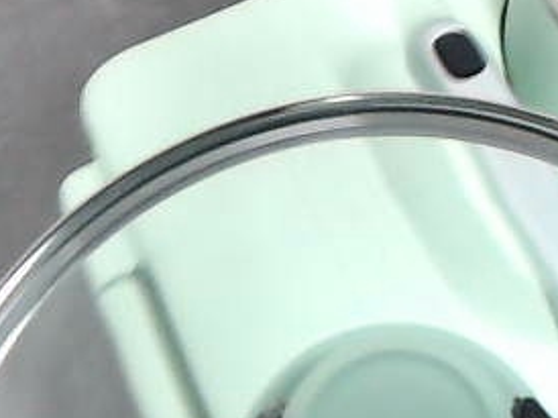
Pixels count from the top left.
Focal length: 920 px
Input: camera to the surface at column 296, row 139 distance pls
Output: Around 182 millimeters
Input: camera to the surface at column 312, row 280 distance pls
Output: Around 365 millimeters
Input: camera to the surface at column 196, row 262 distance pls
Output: Around 374 millimeters
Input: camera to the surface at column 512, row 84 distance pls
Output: Around 416 millimeters
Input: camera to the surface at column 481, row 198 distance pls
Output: Around 367 millimeters
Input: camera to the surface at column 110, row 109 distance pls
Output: Around 404 millimeters
